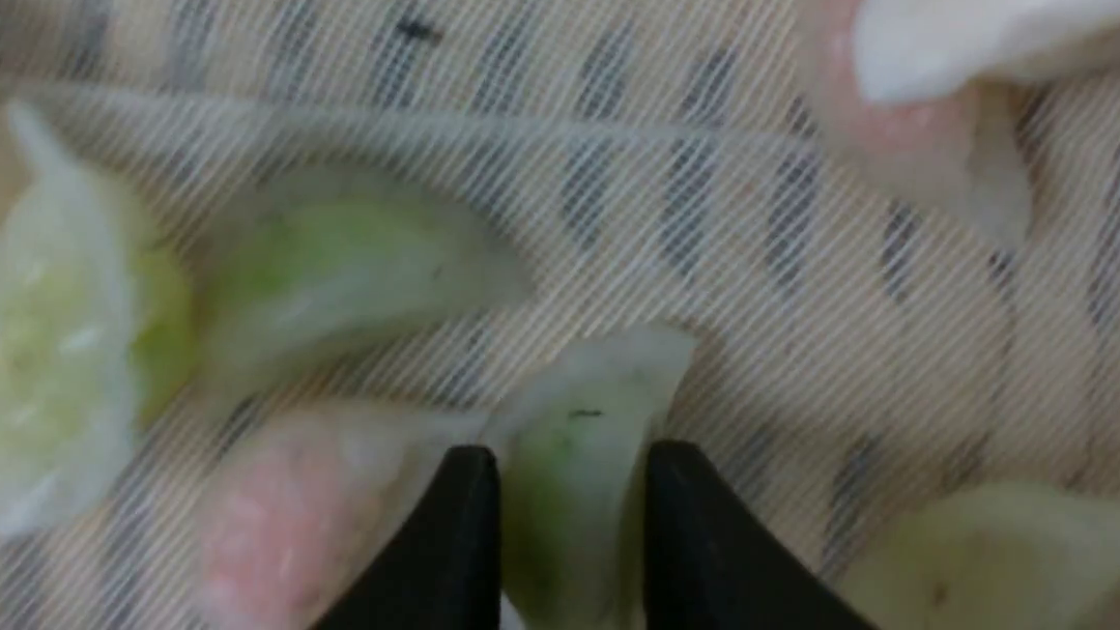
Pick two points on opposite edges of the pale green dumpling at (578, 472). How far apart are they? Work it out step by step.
Real size ≈ 1.8 cm
Endpoints: (494, 452), (639, 487)
Size in pixels = √((639 - 494)² + (487 - 452)²) = 149 px
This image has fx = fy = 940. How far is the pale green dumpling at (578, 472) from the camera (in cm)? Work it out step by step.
Distance = focal length · real size / size in pixels = 940 · 1.8 / 149 = 11.4 cm
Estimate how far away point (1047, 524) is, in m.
0.11
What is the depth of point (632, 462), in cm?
11.1
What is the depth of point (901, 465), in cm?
11.9
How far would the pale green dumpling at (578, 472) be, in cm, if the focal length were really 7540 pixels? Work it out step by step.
Distance = focal length · real size / size in pixels = 7540 · 1.8 / 149 = 91.1 cm
